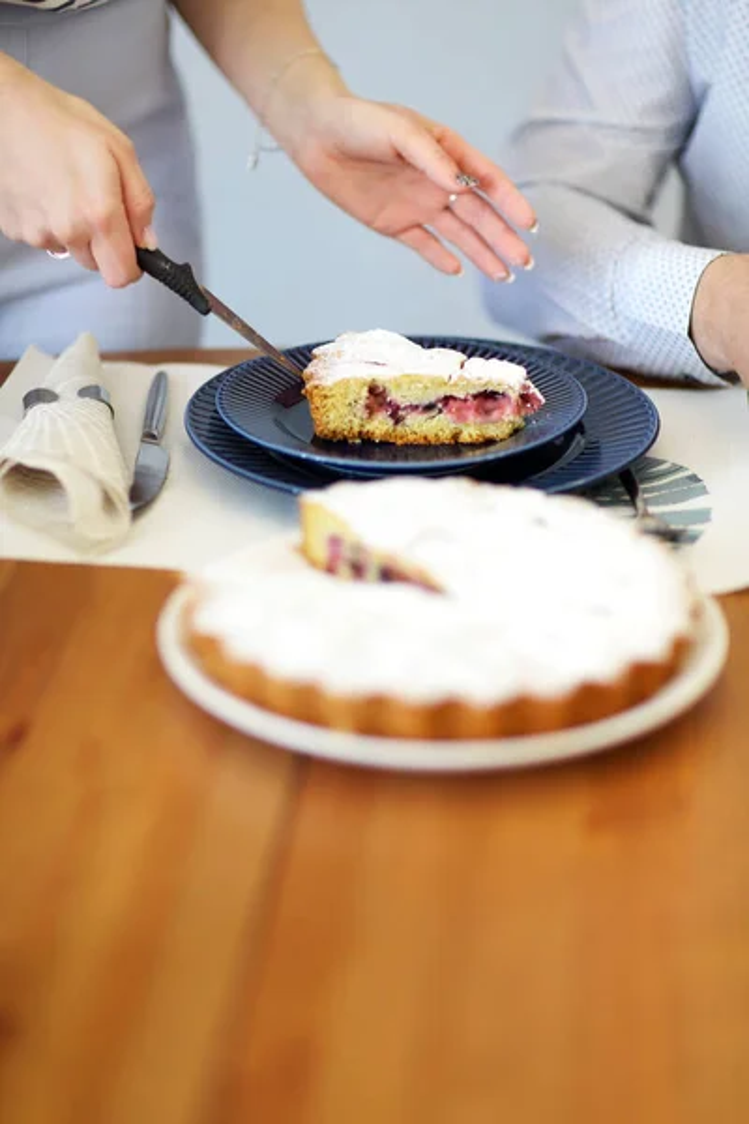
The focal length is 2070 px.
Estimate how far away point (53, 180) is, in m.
1.180
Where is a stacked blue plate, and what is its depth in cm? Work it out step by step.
Position in the image: (530, 456)
Opposite edges: (190, 429), (658, 426)
Size in pixels = sqrt((658 - 190)^2 + (429 - 426)^2) = 468 px
Actual size: about 26.9 cm
Distance from the camera = focal length * actual size / size in pixels = 2070 * 26.9 / 468 = 119.0 cm
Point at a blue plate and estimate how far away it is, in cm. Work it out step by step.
Position in the image: (542, 469)
Opposite edges: (201, 450), (658, 428)
Size in pixels = sqrt((658 - 201)^2 + (450 - 428)^2) = 458 px
Actual size: about 26.1 cm
Distance from the camera = focal length * actual size / size in pixels = 2070 * 26.1 / 458 = 118.0 cm
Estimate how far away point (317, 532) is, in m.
0.958
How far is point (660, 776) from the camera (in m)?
0.898
